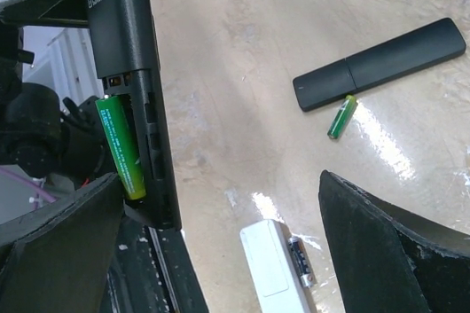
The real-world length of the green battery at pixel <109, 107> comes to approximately 0.041 m.
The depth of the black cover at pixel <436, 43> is 0.304 m.
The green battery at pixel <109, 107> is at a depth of 0.132 m.
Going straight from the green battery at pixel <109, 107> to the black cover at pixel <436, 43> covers 0.297 m.
